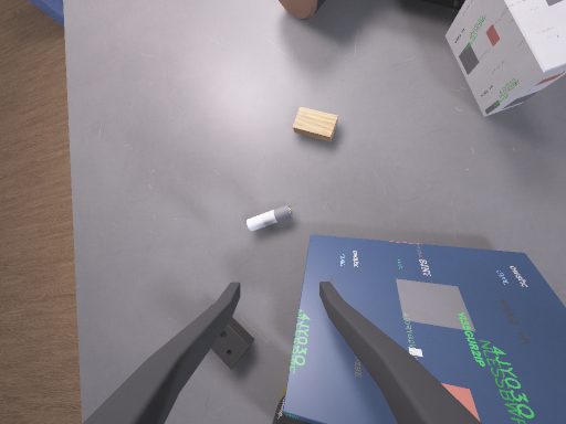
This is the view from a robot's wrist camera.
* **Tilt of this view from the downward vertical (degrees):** 14°
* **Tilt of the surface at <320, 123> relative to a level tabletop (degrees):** 0°
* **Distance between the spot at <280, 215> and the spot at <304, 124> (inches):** 4.0 inches
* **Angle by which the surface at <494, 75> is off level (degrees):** 90°
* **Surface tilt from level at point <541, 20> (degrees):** 0°
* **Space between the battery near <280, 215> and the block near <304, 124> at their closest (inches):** 3.2 inches
